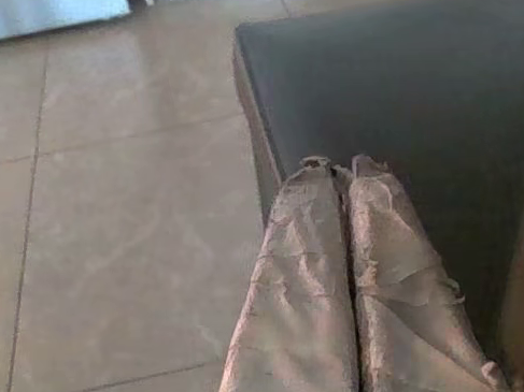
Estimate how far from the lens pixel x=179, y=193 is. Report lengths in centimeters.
Around 126.0 cm.
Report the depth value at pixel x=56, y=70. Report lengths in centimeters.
Around 165.6 cm.
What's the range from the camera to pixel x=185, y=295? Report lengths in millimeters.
Roughly 1064 mm.
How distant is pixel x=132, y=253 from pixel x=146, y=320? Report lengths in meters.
I'd say 0.156 m.
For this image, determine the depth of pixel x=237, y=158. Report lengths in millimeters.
Around 1330 mm.
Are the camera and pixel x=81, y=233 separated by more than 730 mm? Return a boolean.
true
